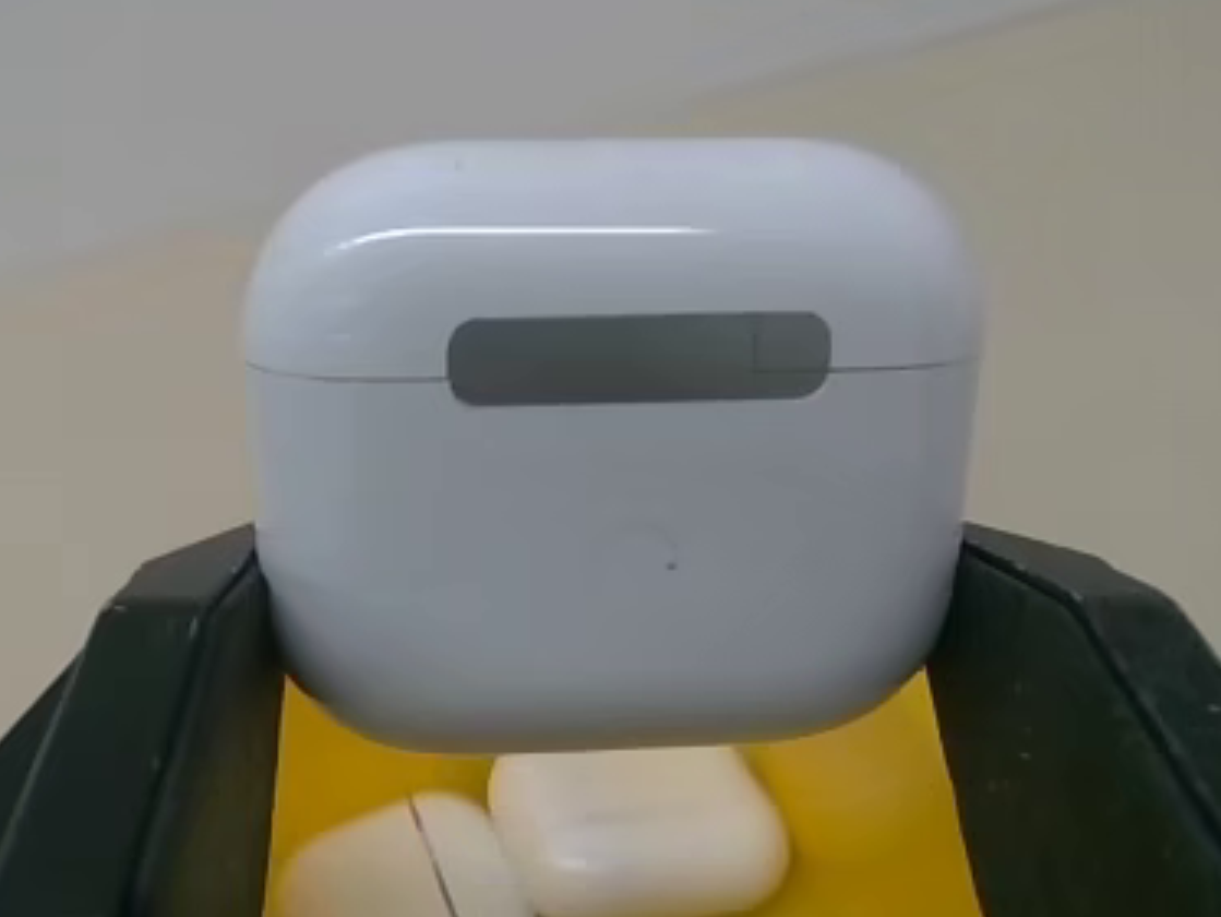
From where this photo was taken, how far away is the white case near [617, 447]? 8.1 centimeters
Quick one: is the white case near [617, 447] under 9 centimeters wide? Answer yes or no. yes
